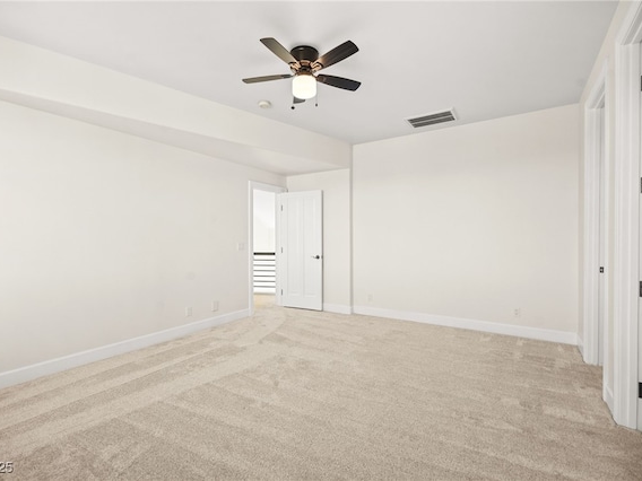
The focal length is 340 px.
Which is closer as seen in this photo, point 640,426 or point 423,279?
point 640,426

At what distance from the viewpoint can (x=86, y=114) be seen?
3.14m

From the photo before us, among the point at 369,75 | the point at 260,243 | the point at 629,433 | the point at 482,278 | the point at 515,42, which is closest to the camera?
the point at 629,433

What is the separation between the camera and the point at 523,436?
2.23 m

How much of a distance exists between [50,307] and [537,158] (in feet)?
18.8

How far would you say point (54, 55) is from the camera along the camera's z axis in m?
2.79

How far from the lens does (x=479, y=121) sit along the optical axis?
470 cm

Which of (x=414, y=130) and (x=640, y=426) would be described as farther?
(x=414, y=130)

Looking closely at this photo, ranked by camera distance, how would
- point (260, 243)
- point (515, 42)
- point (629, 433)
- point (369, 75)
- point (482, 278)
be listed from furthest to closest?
point (260, 243), point (482, 278), point (369, 75), point (515, 42), point (629, 433)

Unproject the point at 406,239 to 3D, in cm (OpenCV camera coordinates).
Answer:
(133, -1, 534)

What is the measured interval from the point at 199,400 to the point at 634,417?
305 centimetres

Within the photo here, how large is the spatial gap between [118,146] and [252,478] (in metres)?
3.56

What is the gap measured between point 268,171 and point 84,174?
2.99m

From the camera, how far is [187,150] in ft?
14.7

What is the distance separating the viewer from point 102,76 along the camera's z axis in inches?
120

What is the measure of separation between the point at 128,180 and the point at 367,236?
3603mm

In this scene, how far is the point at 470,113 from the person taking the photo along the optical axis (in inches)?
172

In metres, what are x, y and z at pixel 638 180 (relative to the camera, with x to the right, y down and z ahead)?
(2.05, -0.39, 2.25)

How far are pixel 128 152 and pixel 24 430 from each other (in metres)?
2.79

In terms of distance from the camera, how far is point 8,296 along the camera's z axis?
9.52 ft

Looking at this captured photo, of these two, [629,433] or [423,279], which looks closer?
[629,433]

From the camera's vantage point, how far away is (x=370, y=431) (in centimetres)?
225

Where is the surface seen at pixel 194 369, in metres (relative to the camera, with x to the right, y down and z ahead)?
(-1.23, 1.27, 3.26)
